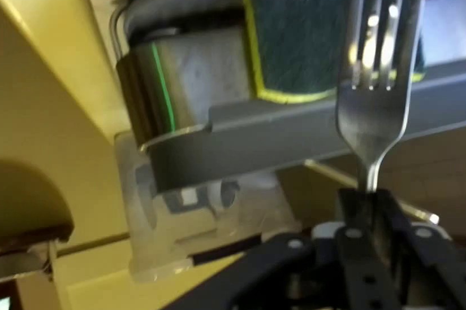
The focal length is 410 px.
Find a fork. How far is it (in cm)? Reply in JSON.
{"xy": [375, 88], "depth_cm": 15.2}
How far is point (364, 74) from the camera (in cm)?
15.0
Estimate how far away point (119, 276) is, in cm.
122.1
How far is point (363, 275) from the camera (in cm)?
9.8
